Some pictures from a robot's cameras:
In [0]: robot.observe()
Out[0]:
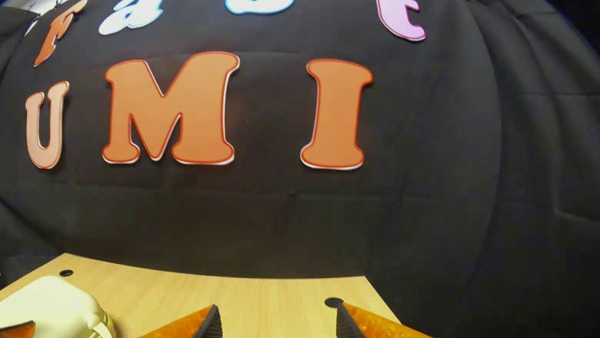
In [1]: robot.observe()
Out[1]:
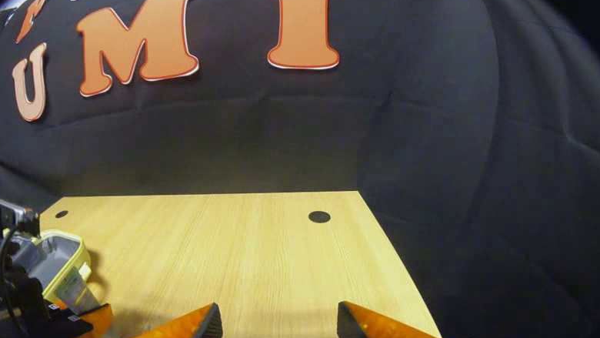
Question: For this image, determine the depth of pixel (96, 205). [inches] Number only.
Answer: 22.9

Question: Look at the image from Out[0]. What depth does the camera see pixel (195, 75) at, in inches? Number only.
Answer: 19.2

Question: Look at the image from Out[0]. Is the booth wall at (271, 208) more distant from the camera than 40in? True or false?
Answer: False

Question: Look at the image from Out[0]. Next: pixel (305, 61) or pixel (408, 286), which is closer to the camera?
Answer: pixel (305, 61)

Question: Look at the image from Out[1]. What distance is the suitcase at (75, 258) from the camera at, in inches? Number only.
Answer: 11.1

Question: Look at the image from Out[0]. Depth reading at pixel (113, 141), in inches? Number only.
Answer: 19.0

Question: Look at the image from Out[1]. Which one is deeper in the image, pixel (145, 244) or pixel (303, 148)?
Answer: pixel (303, 148)

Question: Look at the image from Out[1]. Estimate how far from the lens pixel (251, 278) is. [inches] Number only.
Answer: 15.0

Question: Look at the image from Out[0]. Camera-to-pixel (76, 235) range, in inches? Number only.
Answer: 20.1

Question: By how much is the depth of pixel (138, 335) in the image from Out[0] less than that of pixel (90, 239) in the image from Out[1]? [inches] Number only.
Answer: 4.6

